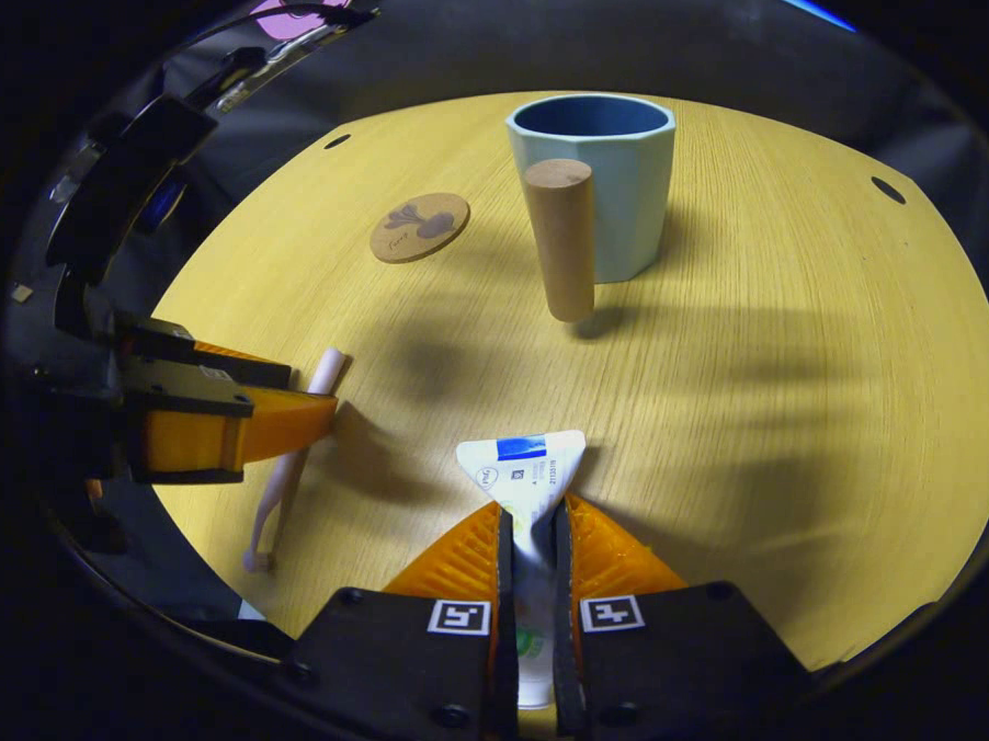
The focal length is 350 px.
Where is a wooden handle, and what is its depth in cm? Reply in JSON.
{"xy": [557, 184], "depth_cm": 9.7}
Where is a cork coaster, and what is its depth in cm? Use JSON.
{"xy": [425, 220], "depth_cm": 24.8}
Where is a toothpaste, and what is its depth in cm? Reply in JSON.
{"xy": [518, 467], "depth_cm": 12.9}
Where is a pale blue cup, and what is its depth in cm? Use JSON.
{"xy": [605, 129], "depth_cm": 15.5}
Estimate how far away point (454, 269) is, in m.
0.222
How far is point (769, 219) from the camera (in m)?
0.202
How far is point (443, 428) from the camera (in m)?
0.172
